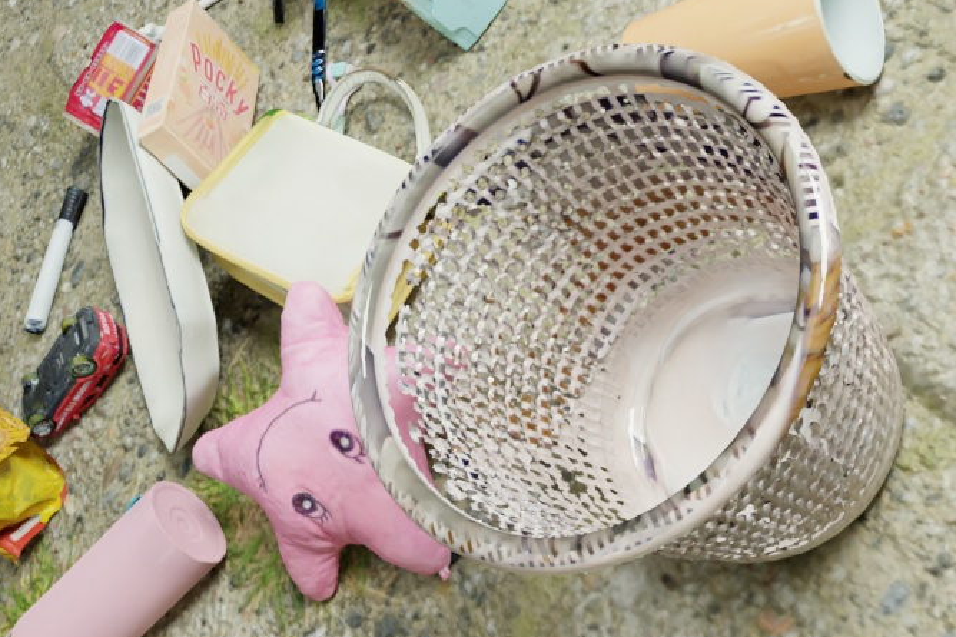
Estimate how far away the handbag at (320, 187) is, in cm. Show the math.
Edges: (371, 69), (255, 292)
Physical size ≈ 16.7 cm
Size in pixels = √((371 - 255)² + (292 - 69)²) = 251 px
Focal length ≈ 1310 px
Distance = focal length × physical size / size in pixels = 1310 × 16.7 / 251 = 87.2 cm
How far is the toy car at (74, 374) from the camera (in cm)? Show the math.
Edges: (112, 316), (31, 434)
Physical size ≈ 10.9 cm
Size in pixels = √((112 - 31)² + (434 - 316)²) = 143 px
Distance = focal length × physical size / size in pixels = 1310 × 10.9 / 143 = 99.9 cm
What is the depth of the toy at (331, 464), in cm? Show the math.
Edges: (304, 280), (440, 578)
Physical size ≈ 19.1 cm
Size in pixels = √((440 - 304)² + (578 - 280)²) = 328 px
Distance = focal length × physical size / size in pixels = 1310 × 19.1 / 328 = 76.3 cm
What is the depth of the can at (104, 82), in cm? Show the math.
Edges: (142, 34), (86, 129)
Physical size ≈ 9.3 cm
Size in pixels = √((142 - 86)² + (129 - 34)²) = 110 px
Distance = focal length × physical size / size in pixels = 1310 × 9.3 / 110 = 110.8 cm
